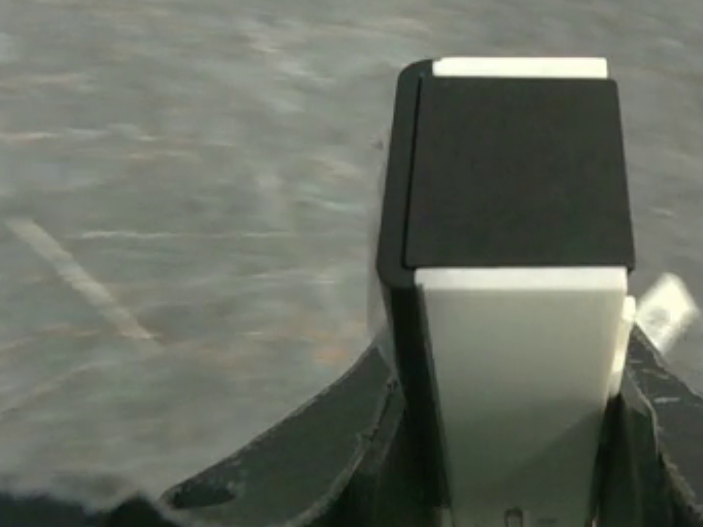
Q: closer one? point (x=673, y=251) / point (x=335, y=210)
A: Point (x=335, y=210)
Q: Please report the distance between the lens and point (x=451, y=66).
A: 8.8 centimeters
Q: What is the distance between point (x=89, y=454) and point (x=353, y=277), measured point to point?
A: 13.3 centimeters
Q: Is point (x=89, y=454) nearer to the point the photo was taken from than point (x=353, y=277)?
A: Yes
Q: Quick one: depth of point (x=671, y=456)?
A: 8.0 centimeters
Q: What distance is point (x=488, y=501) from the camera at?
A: 11.5 centimeters
